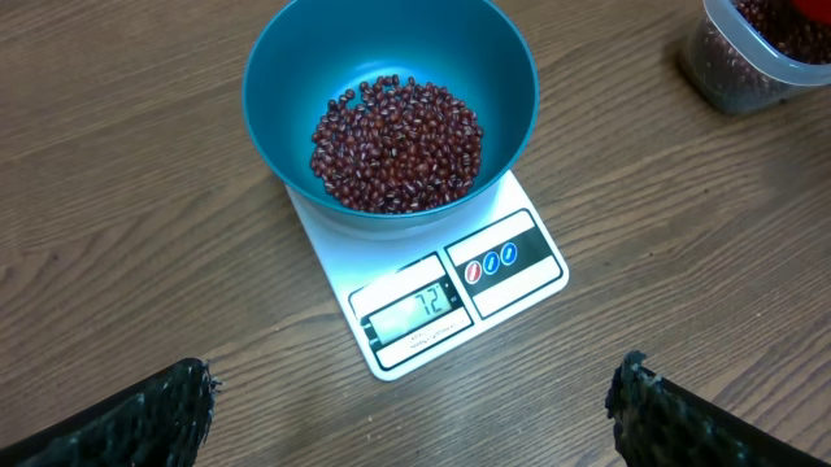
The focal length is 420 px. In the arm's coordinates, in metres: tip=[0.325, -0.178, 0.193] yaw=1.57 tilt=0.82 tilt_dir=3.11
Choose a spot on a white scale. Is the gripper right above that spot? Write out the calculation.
White scale: pixel (434, 292)
Spot straight below the gripper: (405, 389)
Error right in the picture ≈ 0.018 m
Error up in the picture ≈ 0.062 m
Picture right, in the arm's axes = (cos(yaw), sin(yaw)) = (cos(1.57), sin(1.57)) = (0.001, 1.000)
Picture up, in the arm's axes = (-sin(yaw), cos(yaw)) = (-1.000, 0.001)
Move = error right × picture right + error up × picture up = 0.018 × (0.001, 1.000) + 0.062 × (-1.000, 0.001) = (-0.062, 0.018) m
Target = tip + move = (0.325, -0.178) + (-0.062, 0.018) = (0.263, -0.160) m
Length of the move = √((-0.062)² + 0.018²) = 0.065 m
Lined up (within 0.02 m)? 0.065 ≥ 0.02, so no
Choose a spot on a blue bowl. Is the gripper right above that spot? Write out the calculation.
Blue bowl: pixel (390, 112)
Spot straight below the gripper: (405, 389)
Error right in the picture ≈ -0.014 m
Error up in the picture ≈ 0.184 m
Picture right, in the arm's axes = (cos(yaw), sin(yaw)) = (cos(1.57), sin(1.57)) = (0.001, 1.000)
Picture up, in the arm's axes = (-sin(yaw), cos(yaw)) = (-1.000, 0.001)
Move = error right × picture right + error up × picture up = -0.014 × (0.001, 1.000) + 0.184 × (-1.000, 0.001) = (-0.184, -0.014) m
Target = tip + move = (0.325, -0.178) + (-0.184, -0.014) = (0.141, -0.192) m
Length of the move = √((-0.184)² + (-0.014)²) = 0.185 m
Lined up (within 0.02 m)? 0.185 ≥ 0.02, so no
